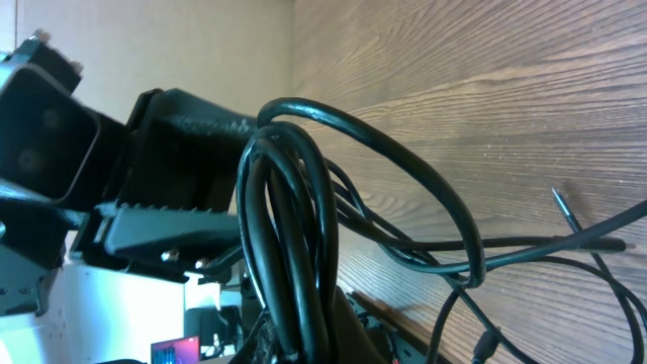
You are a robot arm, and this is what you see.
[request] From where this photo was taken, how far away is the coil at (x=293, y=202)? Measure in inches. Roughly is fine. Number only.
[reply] 3
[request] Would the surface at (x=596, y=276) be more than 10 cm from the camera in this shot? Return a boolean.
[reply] True
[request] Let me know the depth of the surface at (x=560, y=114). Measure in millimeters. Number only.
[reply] 308
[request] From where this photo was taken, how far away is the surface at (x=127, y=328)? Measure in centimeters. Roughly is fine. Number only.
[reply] 352
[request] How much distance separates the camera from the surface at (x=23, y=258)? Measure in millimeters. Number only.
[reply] 206
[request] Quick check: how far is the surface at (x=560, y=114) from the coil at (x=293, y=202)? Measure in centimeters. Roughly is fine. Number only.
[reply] 33
